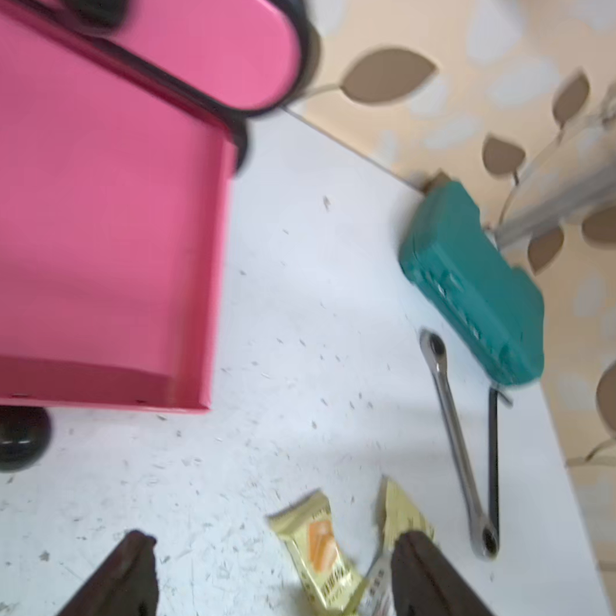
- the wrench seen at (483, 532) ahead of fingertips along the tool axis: 0.204 metres
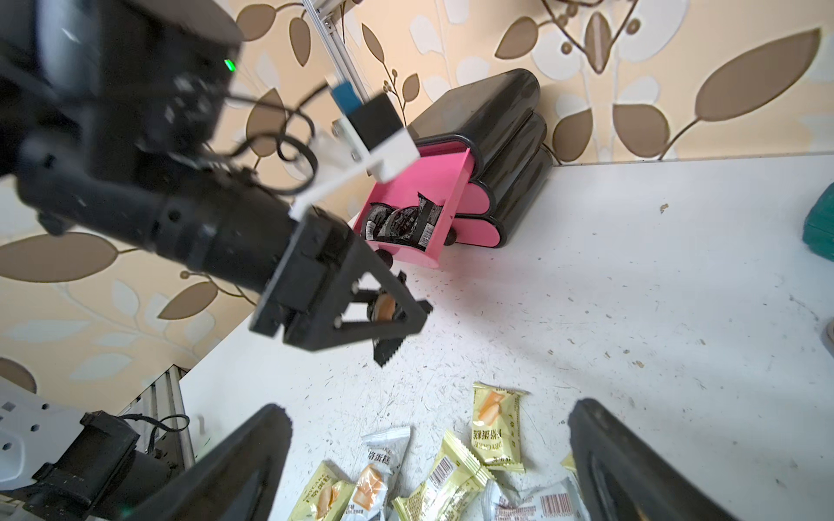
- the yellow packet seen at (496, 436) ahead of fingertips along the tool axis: 0.106 metres
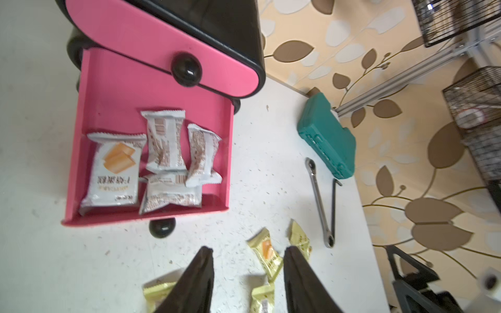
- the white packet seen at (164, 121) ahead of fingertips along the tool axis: 0.158 metres
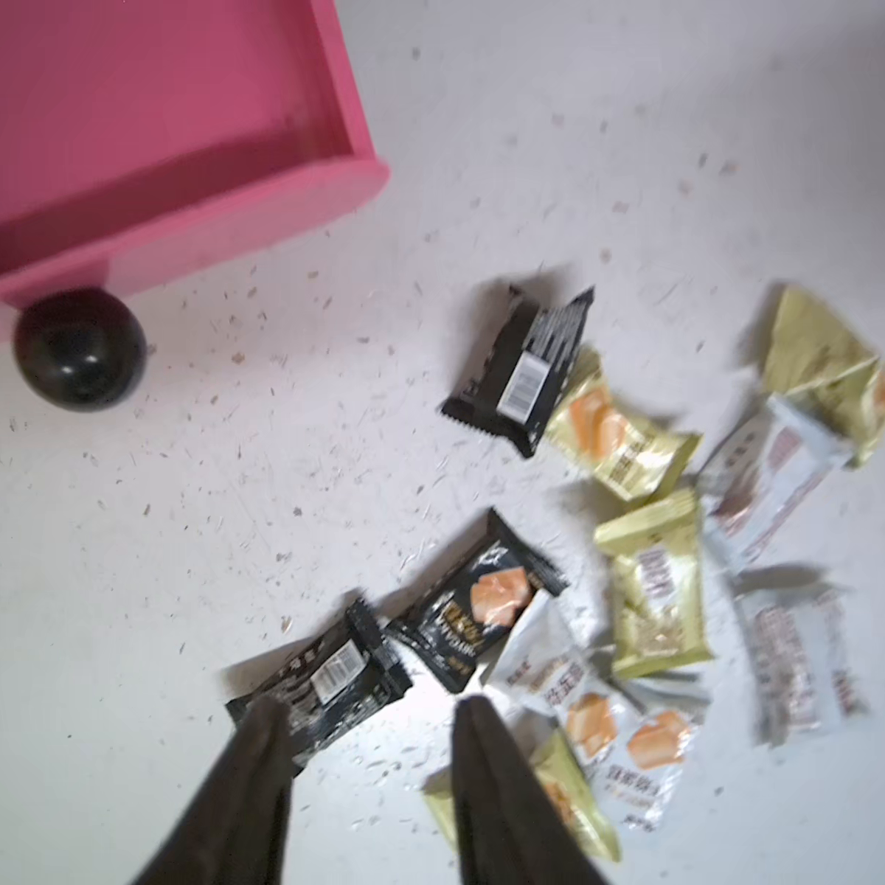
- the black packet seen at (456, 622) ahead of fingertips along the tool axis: 0.117 metres
